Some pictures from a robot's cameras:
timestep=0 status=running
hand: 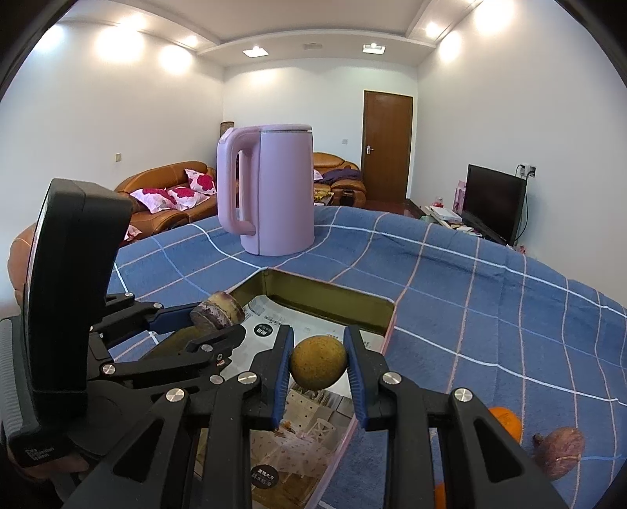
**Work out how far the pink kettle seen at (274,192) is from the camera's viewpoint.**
~34.6 centimeters

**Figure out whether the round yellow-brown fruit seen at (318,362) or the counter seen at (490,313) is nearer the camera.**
the round yellow-brown fruit

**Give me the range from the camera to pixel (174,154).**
~269.5 centimeters

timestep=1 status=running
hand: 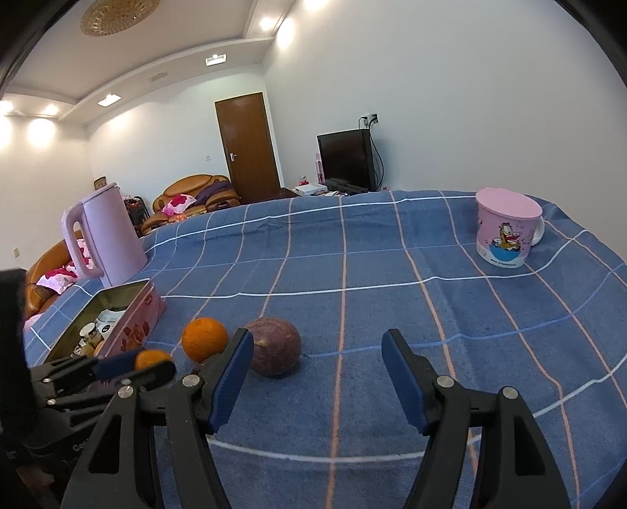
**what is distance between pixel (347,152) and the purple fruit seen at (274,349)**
~173.4 centimeters

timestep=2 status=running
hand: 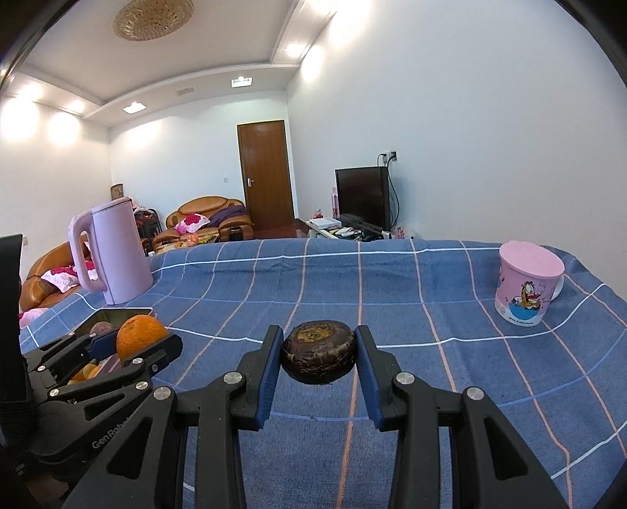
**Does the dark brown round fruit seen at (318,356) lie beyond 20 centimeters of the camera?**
no

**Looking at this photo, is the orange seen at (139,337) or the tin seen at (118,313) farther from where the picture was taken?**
the tin

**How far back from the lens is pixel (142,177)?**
~324.4 centimeters

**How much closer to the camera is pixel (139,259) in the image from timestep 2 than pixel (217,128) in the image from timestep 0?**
313.3 centimeters

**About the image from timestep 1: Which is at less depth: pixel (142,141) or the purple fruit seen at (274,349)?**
the purple fruit seen at (274,349)

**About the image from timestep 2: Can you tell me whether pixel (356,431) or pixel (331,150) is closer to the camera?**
pixel (356,431)

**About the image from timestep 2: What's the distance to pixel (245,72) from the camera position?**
~262.4 centimeters

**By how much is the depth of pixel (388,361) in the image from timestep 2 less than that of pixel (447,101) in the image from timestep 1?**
72.7 centimeters

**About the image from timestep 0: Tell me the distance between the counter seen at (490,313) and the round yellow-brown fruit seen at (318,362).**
~27.6 centimeters

